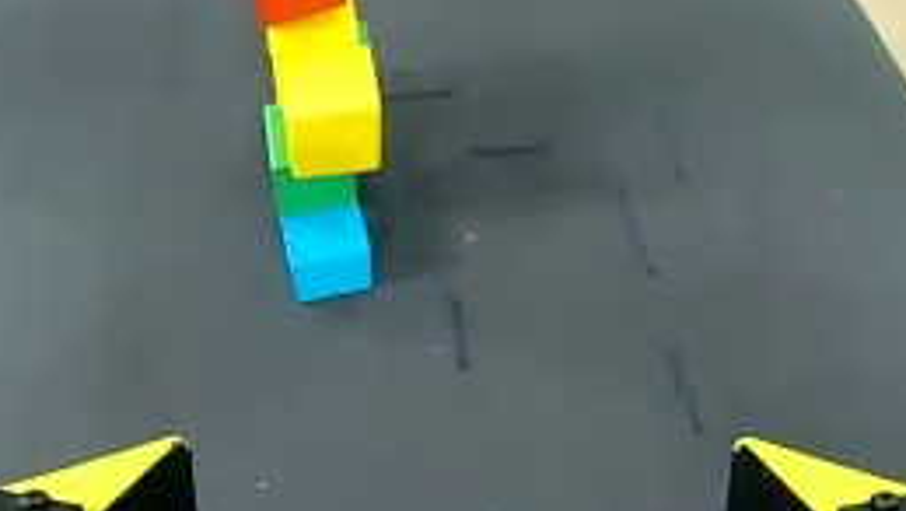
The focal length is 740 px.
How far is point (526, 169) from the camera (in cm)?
33.2
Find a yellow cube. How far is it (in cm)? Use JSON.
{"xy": [330, 85], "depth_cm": 23.0}
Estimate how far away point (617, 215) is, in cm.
32.1
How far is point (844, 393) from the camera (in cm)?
27.8
